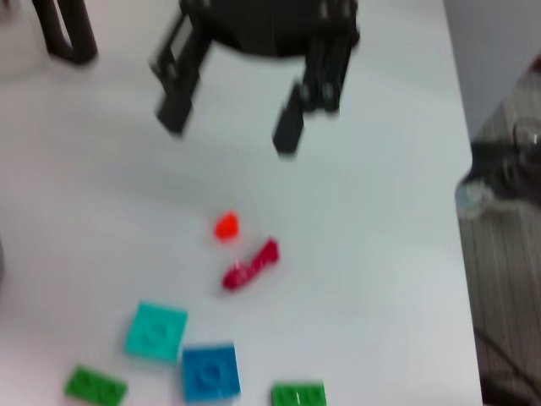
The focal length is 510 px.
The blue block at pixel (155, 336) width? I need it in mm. 30 millimetres
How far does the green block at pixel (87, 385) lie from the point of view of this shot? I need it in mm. 283 millimetres
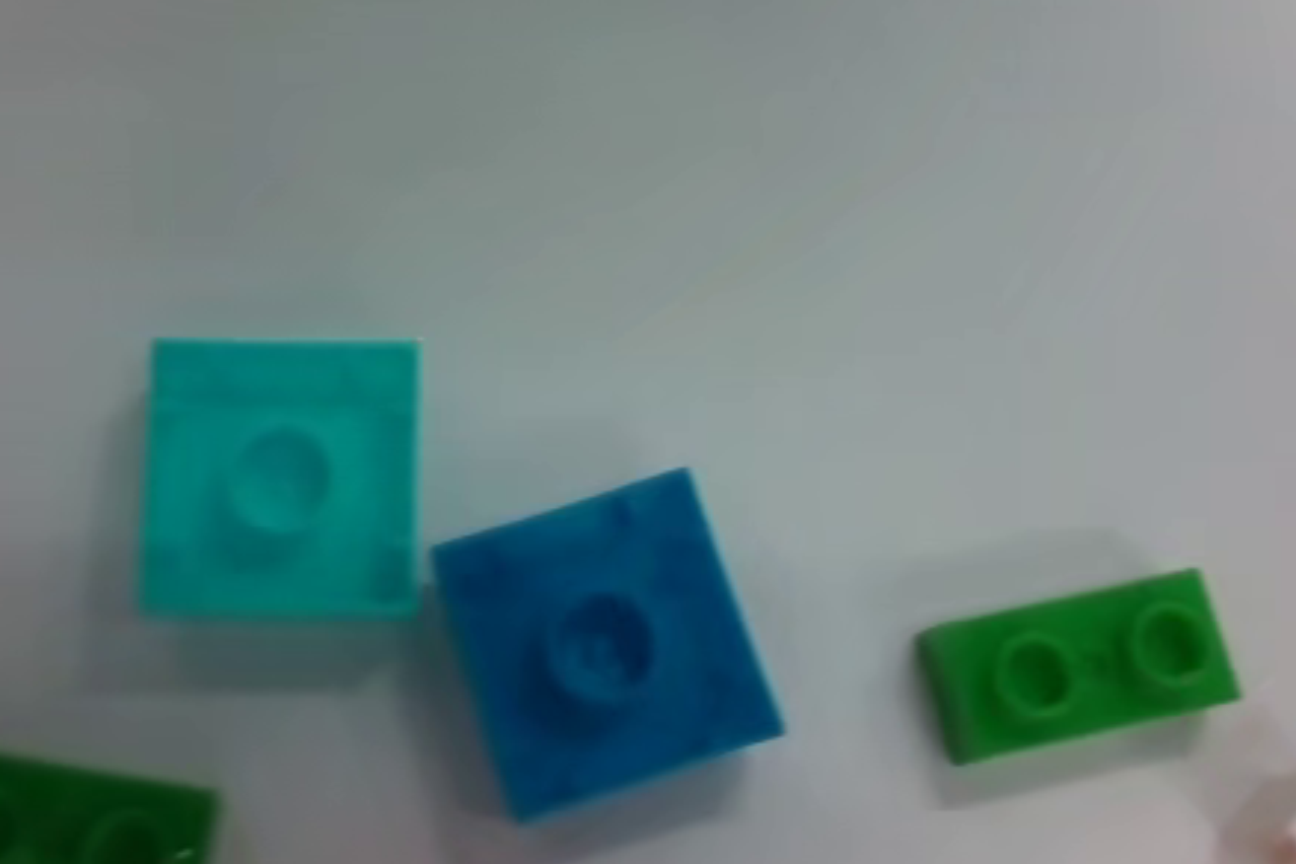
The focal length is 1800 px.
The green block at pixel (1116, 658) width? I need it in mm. 15 millimetres
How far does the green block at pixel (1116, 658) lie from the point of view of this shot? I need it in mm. 205 millimetres
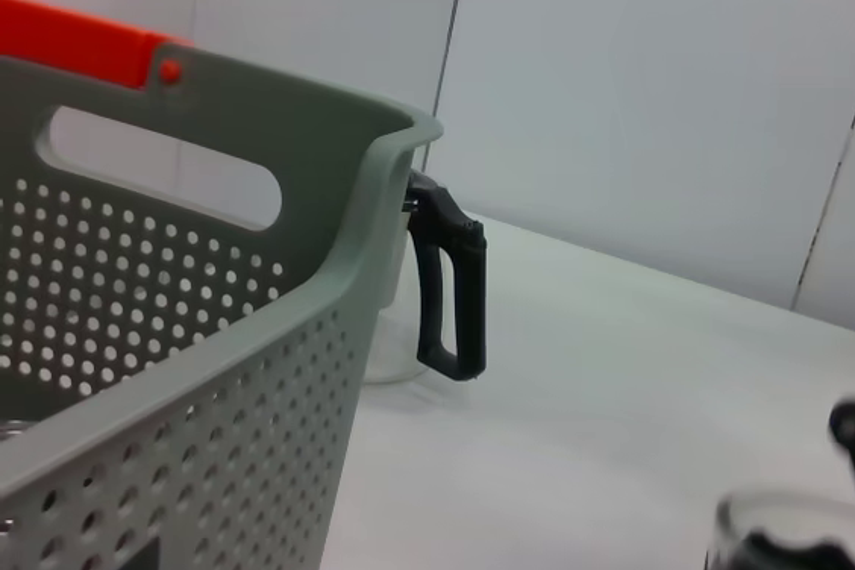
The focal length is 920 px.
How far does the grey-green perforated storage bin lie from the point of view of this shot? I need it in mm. 204 millimetres
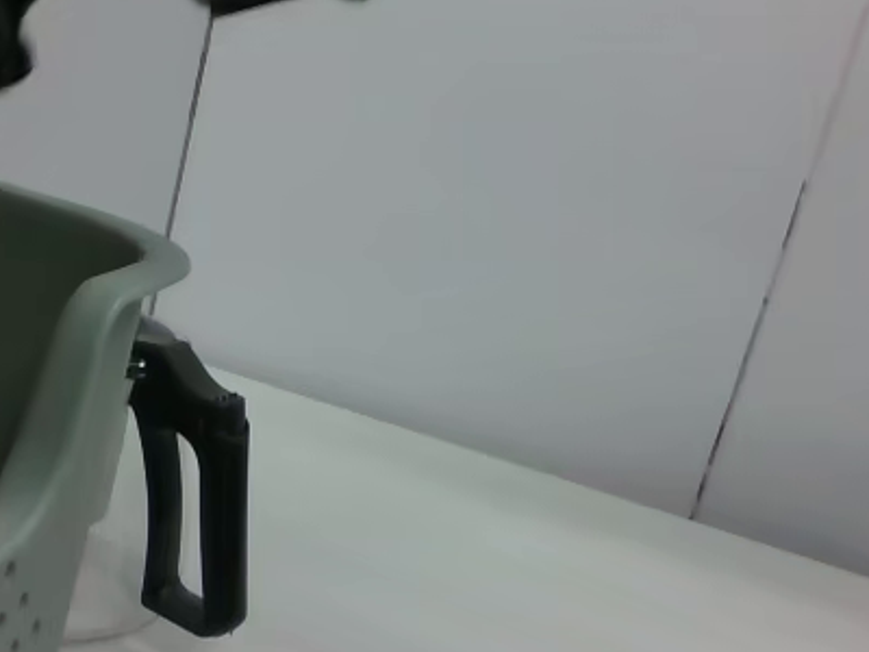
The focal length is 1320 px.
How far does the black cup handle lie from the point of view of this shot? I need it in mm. 472 millimetres
